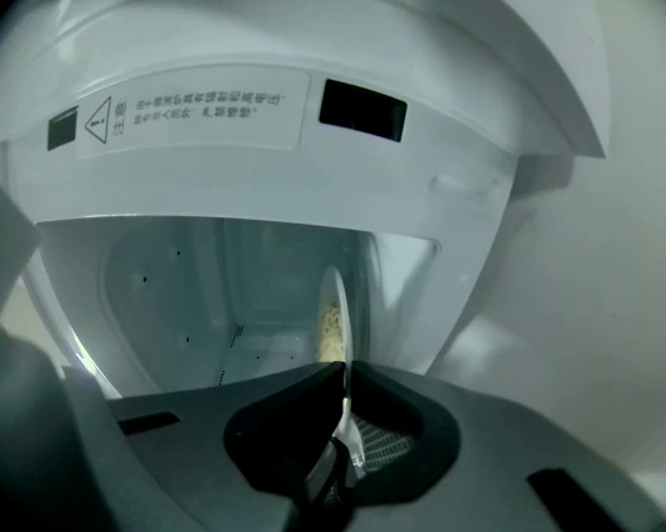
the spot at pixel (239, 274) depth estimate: 33.1cm
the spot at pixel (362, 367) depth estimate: 9.0cm
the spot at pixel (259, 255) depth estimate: 31.7cm
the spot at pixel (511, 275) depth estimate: 6.2cm
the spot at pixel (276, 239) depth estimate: 30.4cm
